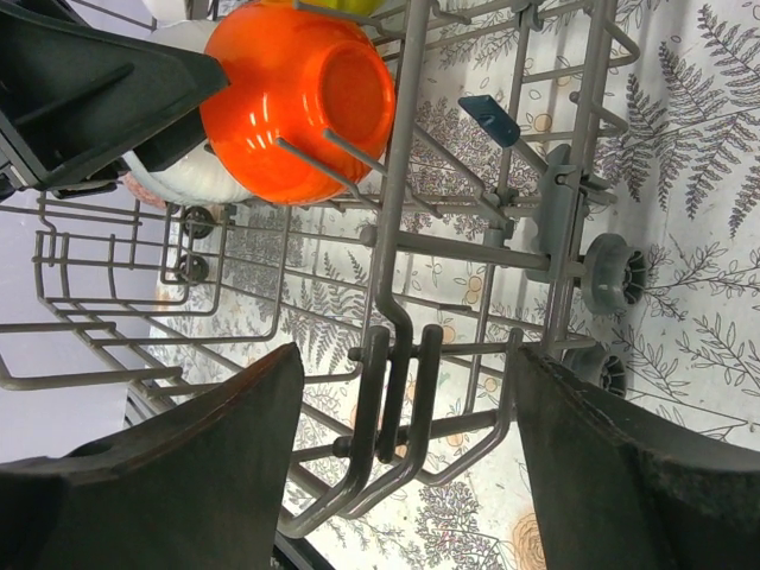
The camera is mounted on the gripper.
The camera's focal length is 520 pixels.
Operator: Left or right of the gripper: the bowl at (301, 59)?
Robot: Left
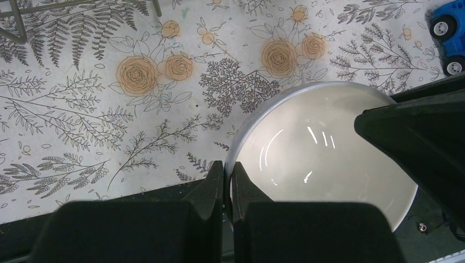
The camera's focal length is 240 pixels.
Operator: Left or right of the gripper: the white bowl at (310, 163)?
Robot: Right
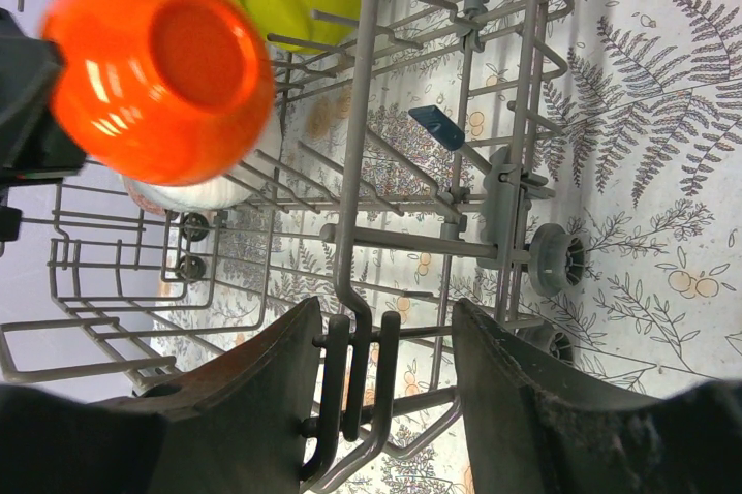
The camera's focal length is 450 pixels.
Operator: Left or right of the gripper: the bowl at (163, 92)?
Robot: Left
